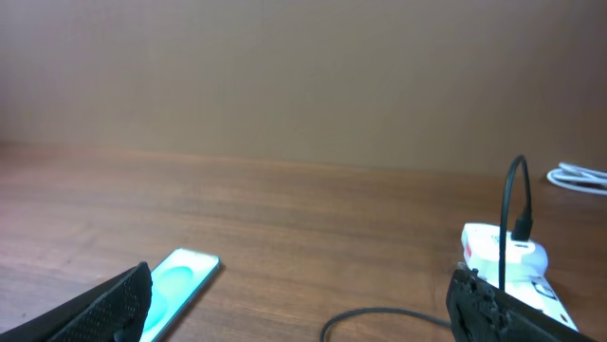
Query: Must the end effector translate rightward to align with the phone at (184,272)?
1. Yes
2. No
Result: 2
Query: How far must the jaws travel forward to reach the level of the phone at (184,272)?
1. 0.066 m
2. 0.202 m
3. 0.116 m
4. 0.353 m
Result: 2
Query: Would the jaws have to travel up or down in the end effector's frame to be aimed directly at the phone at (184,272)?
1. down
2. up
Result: 1
